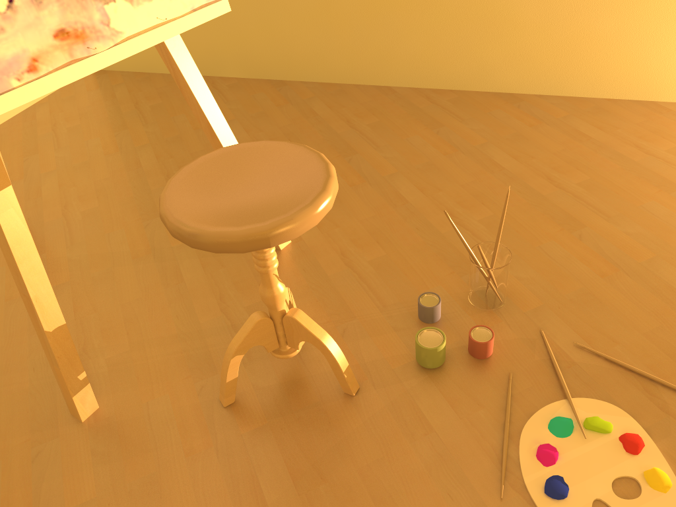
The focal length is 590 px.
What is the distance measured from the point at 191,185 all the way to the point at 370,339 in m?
0.63

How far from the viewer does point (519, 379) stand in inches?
54.0

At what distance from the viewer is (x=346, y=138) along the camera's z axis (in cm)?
237

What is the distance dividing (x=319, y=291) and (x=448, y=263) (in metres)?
0.39

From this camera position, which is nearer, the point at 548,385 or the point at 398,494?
the point at 398,494

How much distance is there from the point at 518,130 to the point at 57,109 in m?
2.21

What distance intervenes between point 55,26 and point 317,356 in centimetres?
93

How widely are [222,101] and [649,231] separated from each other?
1.93 meters

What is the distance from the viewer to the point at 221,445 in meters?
1.31

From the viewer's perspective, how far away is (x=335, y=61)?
275 centimetres

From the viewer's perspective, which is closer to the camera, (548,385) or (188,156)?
(548,385)

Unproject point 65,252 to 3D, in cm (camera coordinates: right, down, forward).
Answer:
(-91, 0, 196)

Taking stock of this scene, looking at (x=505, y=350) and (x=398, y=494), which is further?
(x=505, y=350)

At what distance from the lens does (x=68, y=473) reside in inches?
51.2

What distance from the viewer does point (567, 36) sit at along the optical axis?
2319 mm

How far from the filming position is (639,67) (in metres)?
2.29

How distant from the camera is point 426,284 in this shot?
65.2 inches

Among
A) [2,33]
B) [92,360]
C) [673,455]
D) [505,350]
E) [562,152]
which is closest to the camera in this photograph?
[2,33]

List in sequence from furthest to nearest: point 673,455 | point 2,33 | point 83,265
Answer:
1. point 83,265
2. point 673,455
3. point 2,33

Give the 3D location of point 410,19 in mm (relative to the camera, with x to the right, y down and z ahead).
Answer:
(311, -998, 2497)

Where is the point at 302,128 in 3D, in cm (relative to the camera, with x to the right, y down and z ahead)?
(-15, -53, 248)

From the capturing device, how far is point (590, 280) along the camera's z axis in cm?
160

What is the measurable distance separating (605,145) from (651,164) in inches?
7.3
